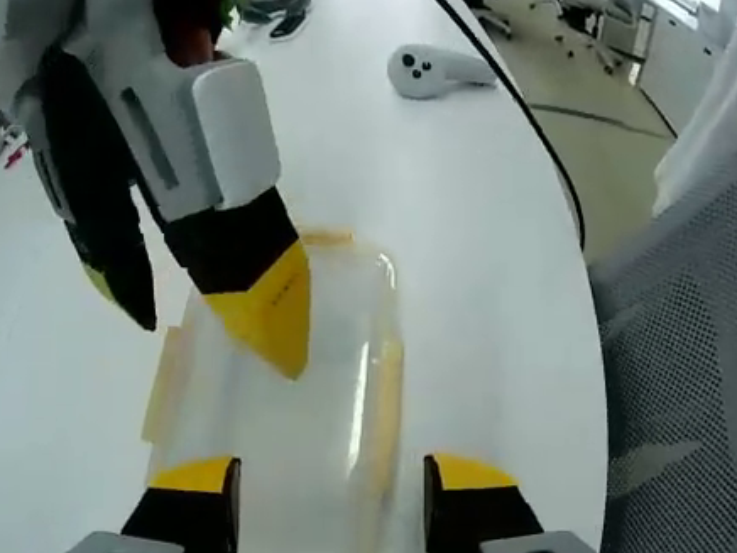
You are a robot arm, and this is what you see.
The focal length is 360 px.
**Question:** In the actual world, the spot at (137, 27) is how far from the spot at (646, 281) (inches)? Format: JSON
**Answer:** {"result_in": 11.8}

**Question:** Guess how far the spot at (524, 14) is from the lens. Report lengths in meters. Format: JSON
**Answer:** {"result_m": 2.514}

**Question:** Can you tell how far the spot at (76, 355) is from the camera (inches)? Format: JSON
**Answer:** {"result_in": 9.4}

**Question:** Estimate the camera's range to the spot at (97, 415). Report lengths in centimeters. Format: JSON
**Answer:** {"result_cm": 21.0}

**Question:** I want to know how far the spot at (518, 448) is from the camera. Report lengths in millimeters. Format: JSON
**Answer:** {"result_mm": 188}

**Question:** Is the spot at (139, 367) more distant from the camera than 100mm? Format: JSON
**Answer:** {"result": true}

